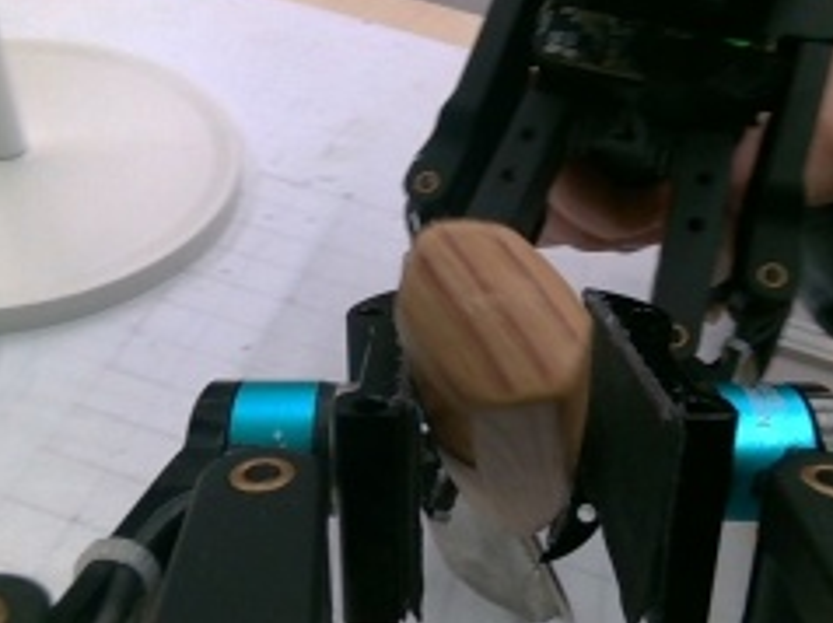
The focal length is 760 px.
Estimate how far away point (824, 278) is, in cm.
27.6
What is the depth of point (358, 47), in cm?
48.4
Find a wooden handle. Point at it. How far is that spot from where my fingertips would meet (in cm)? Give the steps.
Where the fingertips would meet: at (497, 360), depth ≈ 11.2 cm
Wooden handle: at (491, 316), depth ≈ 8.2 cm
Forward = object depth − fingertip depth = 8.2 − 11.2 = -3.0 cm
Right of the fingertips ≈ -0.3 cm
Down from the fingertips ≈ -0.6 cm
Distance = √(forward² + right² + down²) = √((-3.0)² + (-0.3)² + (-0.6)²) = 3.1 cm
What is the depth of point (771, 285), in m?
0.16
